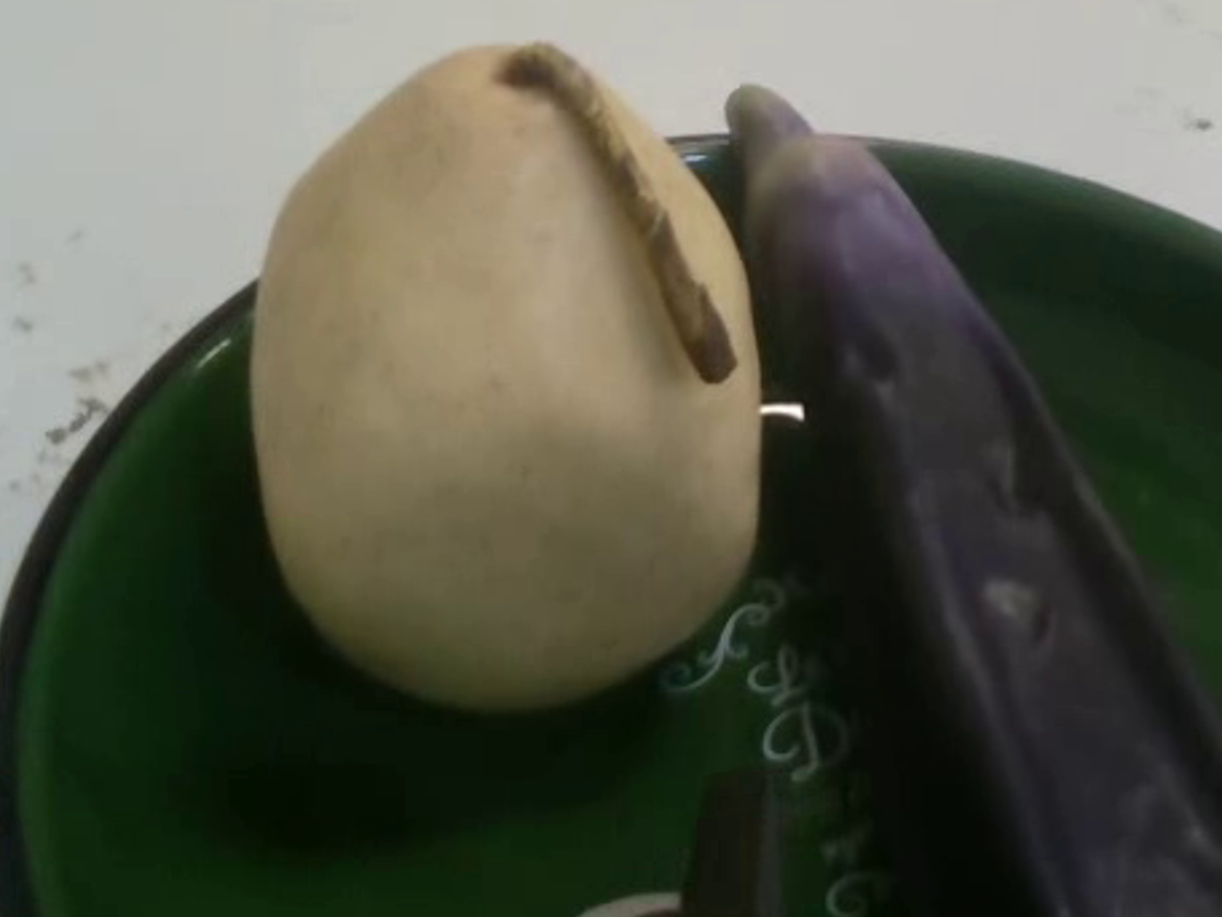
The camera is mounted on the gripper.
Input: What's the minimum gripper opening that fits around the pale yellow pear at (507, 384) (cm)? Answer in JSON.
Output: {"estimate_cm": 6.2}
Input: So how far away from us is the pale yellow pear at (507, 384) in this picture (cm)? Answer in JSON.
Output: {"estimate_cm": 18.6}
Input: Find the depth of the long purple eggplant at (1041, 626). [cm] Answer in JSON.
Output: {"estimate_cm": 21.2}
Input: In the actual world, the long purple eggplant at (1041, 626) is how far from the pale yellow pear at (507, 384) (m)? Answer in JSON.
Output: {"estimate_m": 0.075}
